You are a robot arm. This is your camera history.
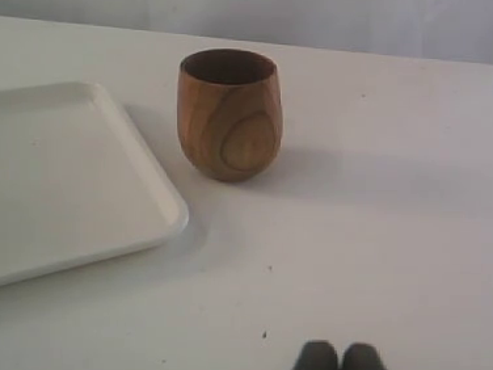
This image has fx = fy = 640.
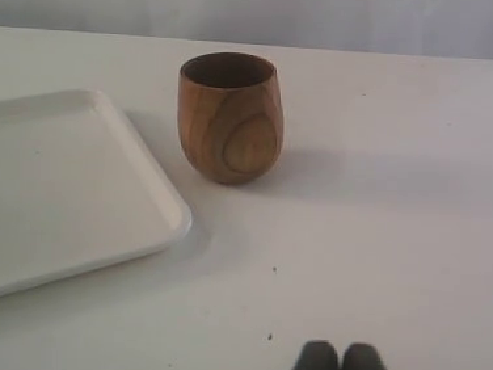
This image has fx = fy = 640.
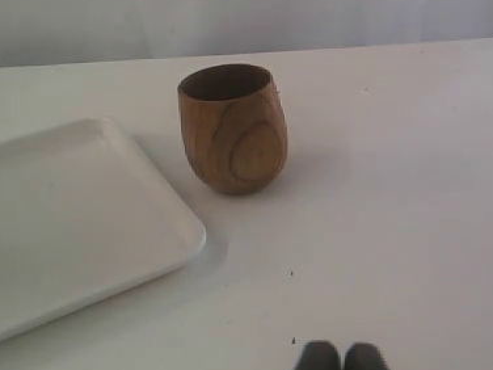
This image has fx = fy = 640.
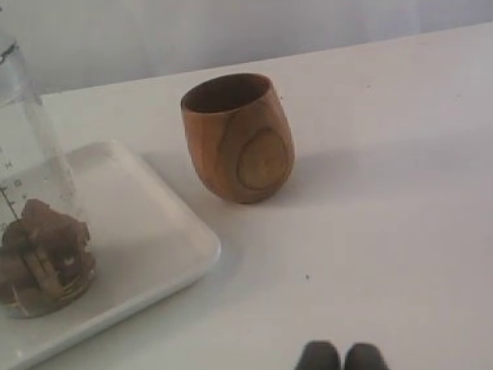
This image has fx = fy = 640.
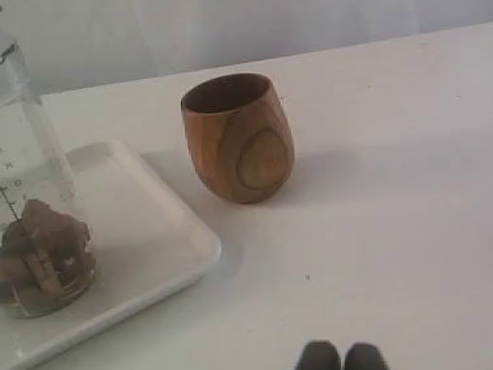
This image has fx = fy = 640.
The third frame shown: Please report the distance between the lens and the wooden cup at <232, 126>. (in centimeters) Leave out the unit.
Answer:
46.7
